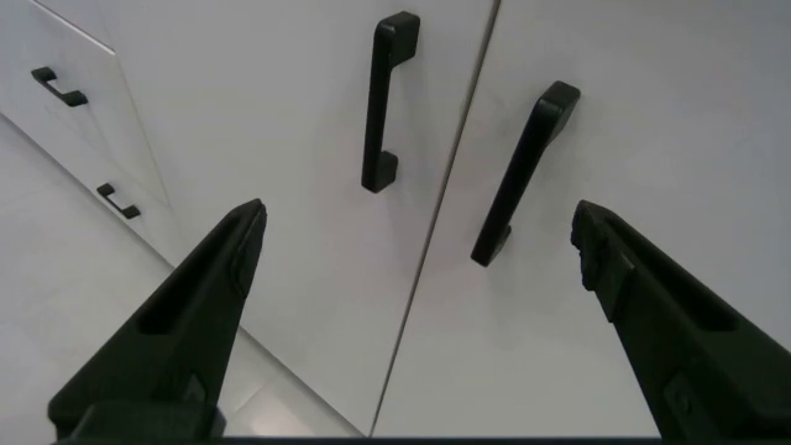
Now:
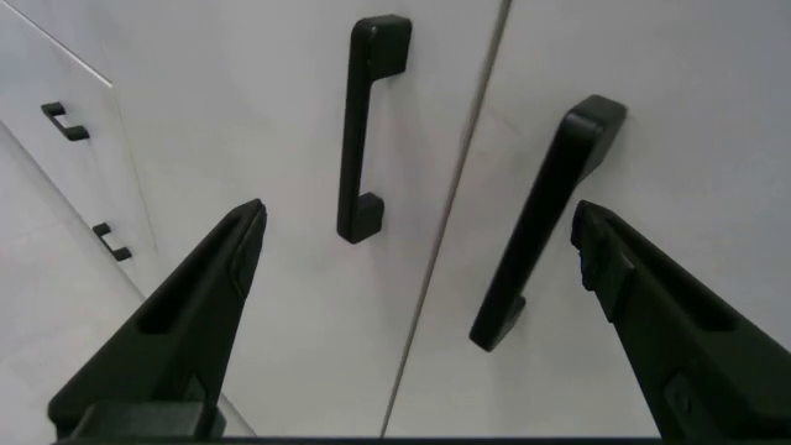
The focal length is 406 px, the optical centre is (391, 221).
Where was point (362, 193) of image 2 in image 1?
[381, 152]
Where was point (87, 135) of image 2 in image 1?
[85, 100]
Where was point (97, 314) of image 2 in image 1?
[110, 271]
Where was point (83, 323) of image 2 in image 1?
[99, 279]
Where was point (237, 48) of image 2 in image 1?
[258, 28]
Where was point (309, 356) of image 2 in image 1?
[331, 289]
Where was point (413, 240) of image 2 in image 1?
[423, 188]
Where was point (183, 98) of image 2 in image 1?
[200, 68]
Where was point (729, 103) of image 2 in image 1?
[642, 90]
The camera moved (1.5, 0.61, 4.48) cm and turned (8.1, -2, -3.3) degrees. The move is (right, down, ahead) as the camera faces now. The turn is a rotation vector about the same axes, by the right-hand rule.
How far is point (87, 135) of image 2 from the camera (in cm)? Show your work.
Same point in image 1: (85, 100)
Lens distortion: small
With the camera's turn undone = (85, 100) rotated by (-8.1, 2, 3.3) degrees = (122, 147)
Shift in x = 122 - 87 = 35 px
Pixels from centre = 122 - 391 = -269 px
Depth = (focal length × move right - pixels from centre × move ahead) / shift = (406 × 1.5 - (-269) × 4.48) / 35 = (609 - (-1205.12)) / 35 = 1814.12 / 35 = 51.8 cm
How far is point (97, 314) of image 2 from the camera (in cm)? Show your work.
Same point in image 1: (110, 271)
Lens distortion: small
With the camera's turn undone = (110, 271) rotated by (-8.1, 2, 3.3) degrees = (120, 313)
Shift in x = 120 - 97 = 23 px
Pixels from centre = 120 - 391 = -271 px
Depth = (focal length × move right - pixels from centre × move ahead) / shift = (406 × 1.5 - (-271) × 4.48) / 23 = (609 - (-1214.08)) / 23 = 1823.08 / 23 = 79.3 cm
